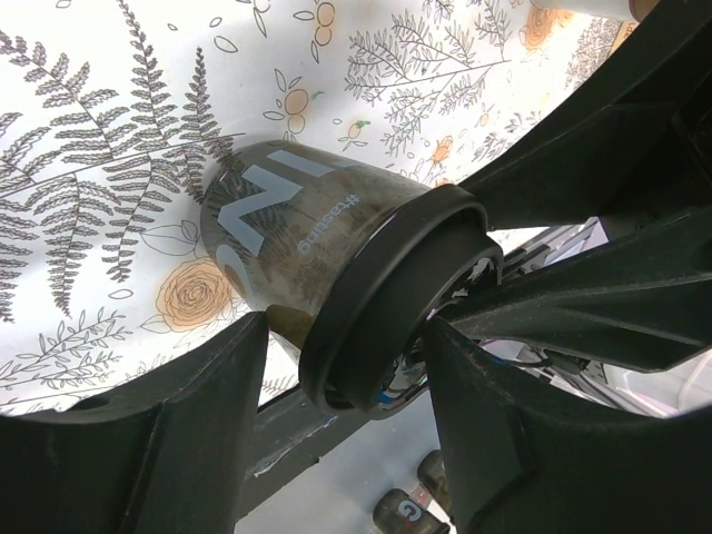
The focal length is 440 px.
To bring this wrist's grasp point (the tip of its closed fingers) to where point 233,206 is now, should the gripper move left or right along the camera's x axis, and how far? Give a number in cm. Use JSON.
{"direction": "left", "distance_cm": 4.2}

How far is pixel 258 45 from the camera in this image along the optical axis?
166 millimetres

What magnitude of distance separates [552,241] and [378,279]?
538 millimetres

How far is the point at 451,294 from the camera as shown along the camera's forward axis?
140 mm

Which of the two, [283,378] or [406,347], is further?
[283,378]

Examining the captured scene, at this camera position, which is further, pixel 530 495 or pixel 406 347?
pixel 406 347

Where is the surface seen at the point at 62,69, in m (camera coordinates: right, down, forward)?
(-0.084, -0.060, 0.128)

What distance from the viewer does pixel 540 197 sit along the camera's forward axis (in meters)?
0.166

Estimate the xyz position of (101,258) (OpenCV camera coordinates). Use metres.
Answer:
(-0.094, -0.005, 0.165)

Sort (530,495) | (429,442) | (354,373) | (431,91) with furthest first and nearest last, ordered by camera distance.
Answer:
(429,442) > (431,91) > (354,373) > (530,495)

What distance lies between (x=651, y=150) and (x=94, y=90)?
189mm

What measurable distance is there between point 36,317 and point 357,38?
0.576 feet

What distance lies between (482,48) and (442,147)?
63 millimetres

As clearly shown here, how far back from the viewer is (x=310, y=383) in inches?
4.95

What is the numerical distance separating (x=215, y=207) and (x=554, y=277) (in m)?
0.126

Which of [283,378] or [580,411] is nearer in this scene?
[580,411]

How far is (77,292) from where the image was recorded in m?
0.165

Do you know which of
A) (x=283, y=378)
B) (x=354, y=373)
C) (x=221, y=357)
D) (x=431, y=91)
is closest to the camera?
(x=221, y=357)

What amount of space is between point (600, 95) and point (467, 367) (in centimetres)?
10.2

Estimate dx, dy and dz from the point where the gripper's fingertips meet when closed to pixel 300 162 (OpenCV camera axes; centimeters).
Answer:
(-1.6, -5.8, 1.1)

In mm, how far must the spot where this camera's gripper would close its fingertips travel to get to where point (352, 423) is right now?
302

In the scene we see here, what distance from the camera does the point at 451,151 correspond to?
301mm

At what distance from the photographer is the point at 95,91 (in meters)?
0.136

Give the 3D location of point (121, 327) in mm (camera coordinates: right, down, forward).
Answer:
(-97, 24, 187)

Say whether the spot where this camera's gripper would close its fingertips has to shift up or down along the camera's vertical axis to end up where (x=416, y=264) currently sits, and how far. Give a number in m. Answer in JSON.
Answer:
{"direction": "up", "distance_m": 0.020}

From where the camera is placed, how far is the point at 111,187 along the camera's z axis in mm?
155

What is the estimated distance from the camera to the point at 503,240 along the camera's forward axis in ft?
1.528
